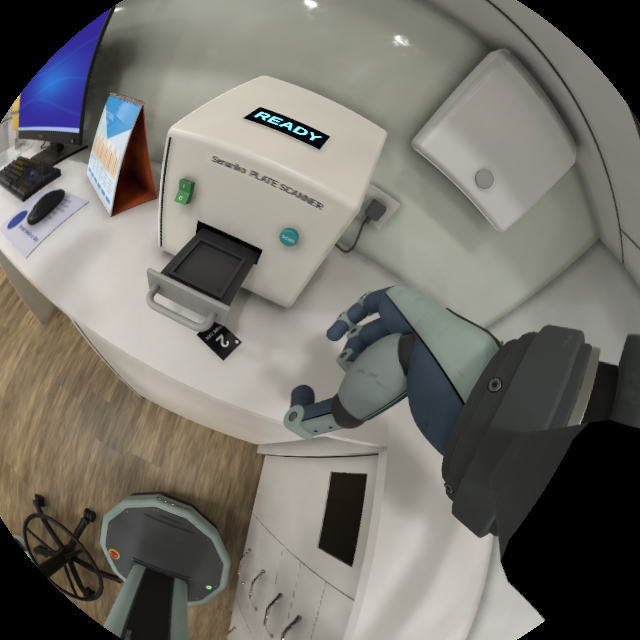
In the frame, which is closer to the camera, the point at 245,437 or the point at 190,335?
the point at 190,335

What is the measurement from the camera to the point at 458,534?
0.828 ft

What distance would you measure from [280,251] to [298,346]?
0.140 m

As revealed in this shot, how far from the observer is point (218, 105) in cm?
16.6

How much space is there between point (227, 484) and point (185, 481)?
7.94 inches

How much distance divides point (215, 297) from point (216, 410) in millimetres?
340

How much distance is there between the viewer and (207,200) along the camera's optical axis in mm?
215

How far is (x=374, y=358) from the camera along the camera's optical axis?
81 millimetres

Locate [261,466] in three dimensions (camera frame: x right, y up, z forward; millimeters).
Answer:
(-288, -722, 929)

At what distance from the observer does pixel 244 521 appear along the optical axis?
72.6 cm

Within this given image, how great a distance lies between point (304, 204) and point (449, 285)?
534 millimetres

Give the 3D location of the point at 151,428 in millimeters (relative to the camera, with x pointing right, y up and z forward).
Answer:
(-783, -504, 763)

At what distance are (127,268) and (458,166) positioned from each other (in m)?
0.559

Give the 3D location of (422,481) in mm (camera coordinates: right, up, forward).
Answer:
(179, -282, 297)

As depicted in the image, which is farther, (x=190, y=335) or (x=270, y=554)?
(x=270, y=554)

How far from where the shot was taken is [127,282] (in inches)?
9.38

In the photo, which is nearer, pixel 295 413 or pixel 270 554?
pixel 295 413

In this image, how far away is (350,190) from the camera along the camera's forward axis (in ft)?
0.674

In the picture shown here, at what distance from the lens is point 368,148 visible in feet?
0.772

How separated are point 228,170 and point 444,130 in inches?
13.18

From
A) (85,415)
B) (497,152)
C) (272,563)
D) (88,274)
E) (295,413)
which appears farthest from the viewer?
(85,415)

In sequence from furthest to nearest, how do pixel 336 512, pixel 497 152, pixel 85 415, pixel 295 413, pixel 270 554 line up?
pixel 85 415 > pixel 270 554 > pixel 336 512 > pixel 497 152 > pixel 295 413

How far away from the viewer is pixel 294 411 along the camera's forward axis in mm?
109
